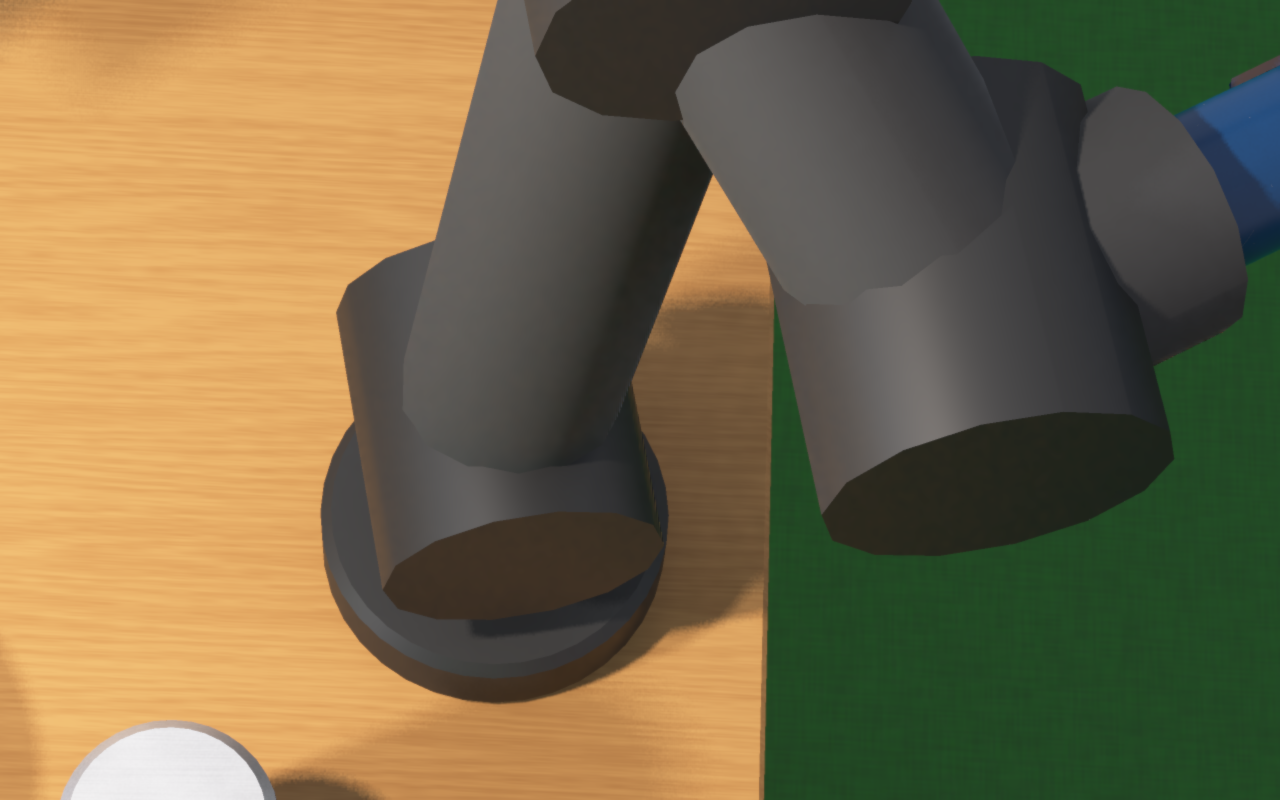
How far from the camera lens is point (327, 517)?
1381 mm

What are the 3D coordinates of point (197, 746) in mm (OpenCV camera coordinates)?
(-148, 116, 1264)

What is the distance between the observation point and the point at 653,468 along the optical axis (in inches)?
54.88

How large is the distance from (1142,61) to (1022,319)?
1.519 meters

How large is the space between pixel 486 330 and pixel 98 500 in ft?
0.961

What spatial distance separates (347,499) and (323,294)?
0.345ft

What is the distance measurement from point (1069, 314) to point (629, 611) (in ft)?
1.350

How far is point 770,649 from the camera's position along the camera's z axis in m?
2.299

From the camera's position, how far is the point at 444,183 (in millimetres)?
1474

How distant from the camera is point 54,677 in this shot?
4.548 feet

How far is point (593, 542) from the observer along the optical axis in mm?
1283

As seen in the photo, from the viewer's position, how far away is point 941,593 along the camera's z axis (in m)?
2.319

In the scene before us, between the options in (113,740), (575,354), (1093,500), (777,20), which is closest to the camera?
(777,20)

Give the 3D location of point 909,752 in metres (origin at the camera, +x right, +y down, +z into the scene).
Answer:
(0.162, 0.212, 2.278)

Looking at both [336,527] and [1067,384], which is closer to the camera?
[1067,384]

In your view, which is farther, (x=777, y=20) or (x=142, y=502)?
(x=142, y=502)

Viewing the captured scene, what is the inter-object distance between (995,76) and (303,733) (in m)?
0.475

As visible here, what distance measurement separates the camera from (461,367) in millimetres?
1204

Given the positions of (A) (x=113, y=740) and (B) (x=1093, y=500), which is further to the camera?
(A) (x=113, y=740)

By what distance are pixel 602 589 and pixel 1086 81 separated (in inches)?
47.60

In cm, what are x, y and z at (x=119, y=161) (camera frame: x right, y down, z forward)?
(-20.2, -9.3, 147.0)

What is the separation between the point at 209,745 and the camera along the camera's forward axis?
1.264m

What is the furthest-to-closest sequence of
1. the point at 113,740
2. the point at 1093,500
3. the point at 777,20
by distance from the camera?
the point at 113,740 > the point at 1093,500 > the point at 777,20
